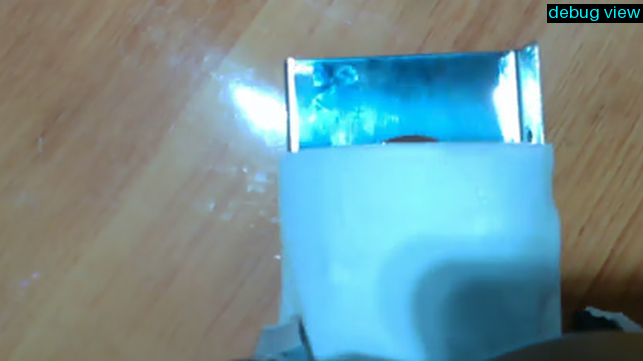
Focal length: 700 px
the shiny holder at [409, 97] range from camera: 28.9 cm
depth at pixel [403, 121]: 28.8 cm
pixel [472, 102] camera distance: 28.8 cm
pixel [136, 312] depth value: 29.4 cm
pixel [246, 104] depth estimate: 29.5 cm
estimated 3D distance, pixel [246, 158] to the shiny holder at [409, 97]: 7.3 cm
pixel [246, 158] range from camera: 29.5 cm
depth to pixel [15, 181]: 29.8 cm
